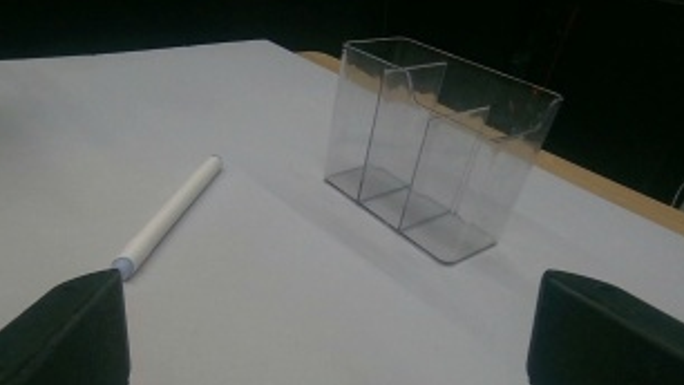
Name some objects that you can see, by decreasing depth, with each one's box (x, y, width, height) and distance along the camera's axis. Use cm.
clear plastic organizer: [326, 38, 235, 226], 28.0 cm
white marker pen: [112, 154, 112, 128], 26.7 cm

